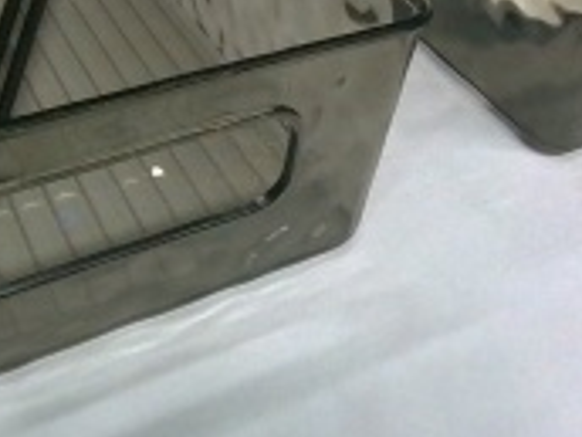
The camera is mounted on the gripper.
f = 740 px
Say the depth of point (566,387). 0.196 metres.
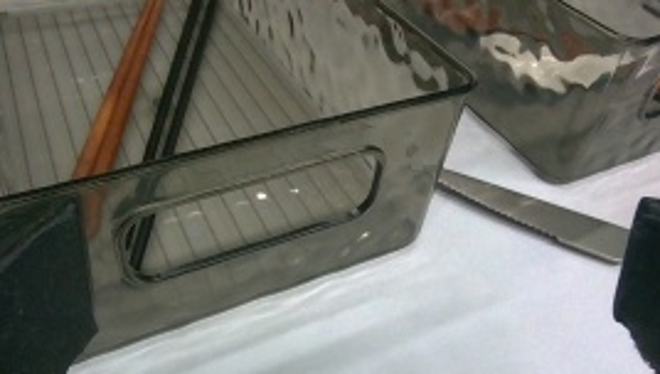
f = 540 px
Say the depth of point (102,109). 0.253 metres.
